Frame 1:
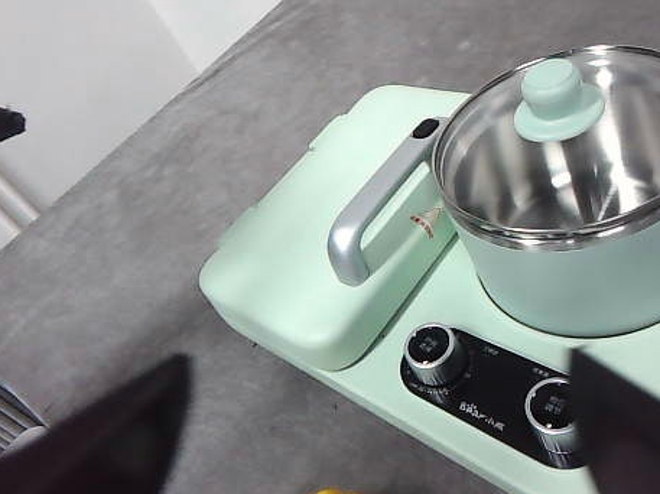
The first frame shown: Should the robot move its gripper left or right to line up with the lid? right
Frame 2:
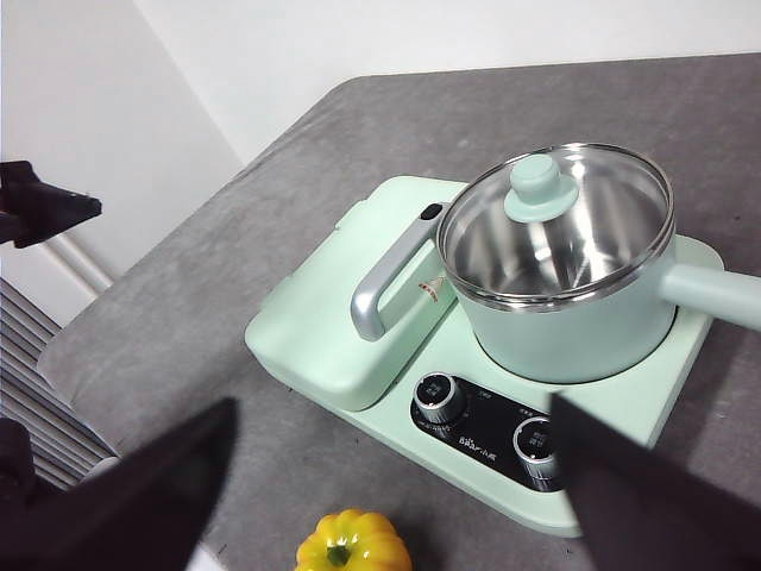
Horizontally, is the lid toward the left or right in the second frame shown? right
